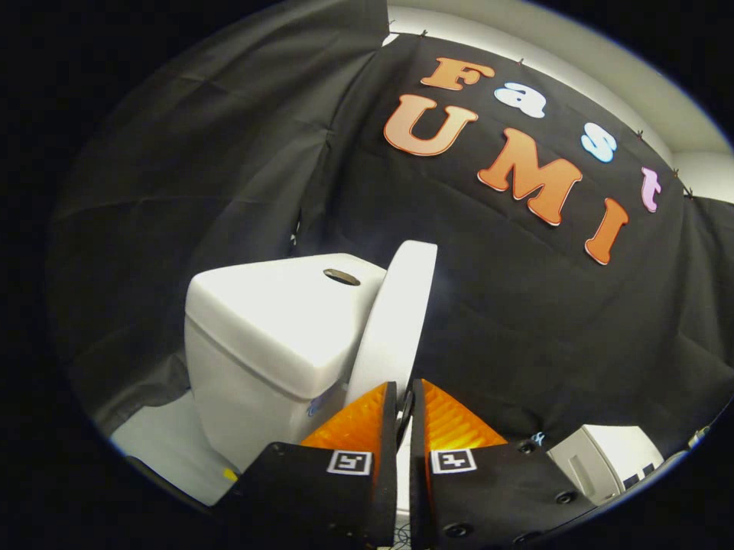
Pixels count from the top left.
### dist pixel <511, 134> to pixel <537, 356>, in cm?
That's roughly 120.0cm.

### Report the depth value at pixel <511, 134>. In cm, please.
Its depth is about 77.2cm.

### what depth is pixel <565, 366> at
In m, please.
Approximately 0.844m.

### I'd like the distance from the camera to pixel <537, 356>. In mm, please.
899mm.

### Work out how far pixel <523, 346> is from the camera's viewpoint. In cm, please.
It's about 92.0cm away.

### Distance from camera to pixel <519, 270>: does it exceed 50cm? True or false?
true

